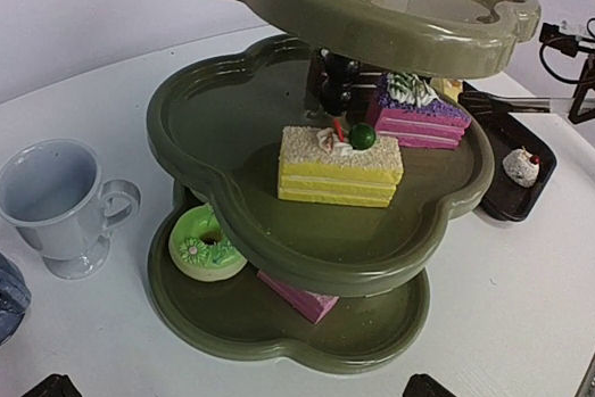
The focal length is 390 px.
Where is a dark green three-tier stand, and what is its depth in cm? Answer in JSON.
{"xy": [230, 141], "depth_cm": 24.4}
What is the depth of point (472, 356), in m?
0.289
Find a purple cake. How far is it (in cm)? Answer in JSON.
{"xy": [418, 113], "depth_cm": 23.1}
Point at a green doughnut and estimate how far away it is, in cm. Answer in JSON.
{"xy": [204, 244], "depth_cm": 31.1}
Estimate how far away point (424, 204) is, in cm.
21.5
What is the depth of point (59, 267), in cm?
30.8
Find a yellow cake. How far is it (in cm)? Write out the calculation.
Pixel: (340, 164)
Endpoints: (279, 162), (403, 173)
Size in the image = √((403 − 279)² + (173 − 162)²) = 124 px
Actual size ≈ 6.6 cm
Distance from the camera = focal length × actual size ÷ size in the image = 390 × 6.6 ÷ 124 = 20.8 cm
